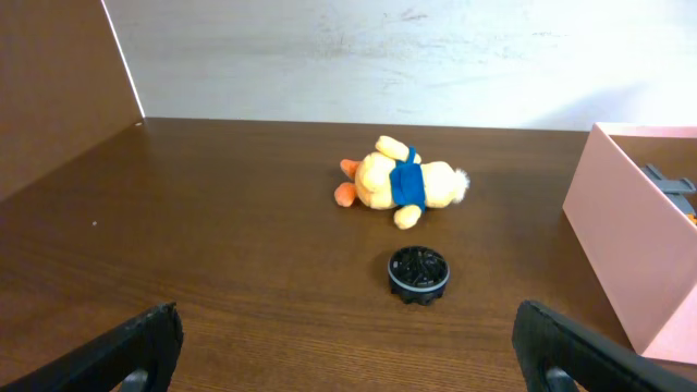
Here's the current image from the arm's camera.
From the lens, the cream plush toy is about 37.8 centimeters away.
